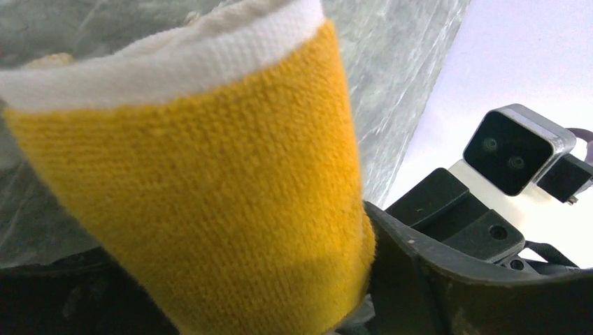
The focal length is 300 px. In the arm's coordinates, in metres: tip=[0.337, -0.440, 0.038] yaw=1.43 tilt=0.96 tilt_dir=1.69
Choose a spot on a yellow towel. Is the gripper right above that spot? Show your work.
Yellow towel: at (206, 177)
Spot straight below the gripper: (237, 180)
Error right in the picture ≈ -0.058 m
Error up in the picture ≈ 0.070 m
Picture right, in the arm's axes = (cos(yaw), sin(yaw)) = (cos(1.43), sin(1.43)) = (0.140, 0.990)
Picture up, in the arm's axes = (-sin(yaw), cos(yaw)) = (-0.990, 0.140)
Move = error right * picture right + error up * picture up = -0.058 * (0.140, 0.990) + 0.070 * (-0.990, 0.140) = (-0.077, -0.048) m
New position = tip + move = (0.337, -0.440) + (-0.077, -0.048) = (0.260, -0.488) m
Length of the move = sqrt((-0.077)^2 + (-0.048)^2) = 0.091 m
Lined up (within 0.02 m)? 0.091 >= 0.02, so no
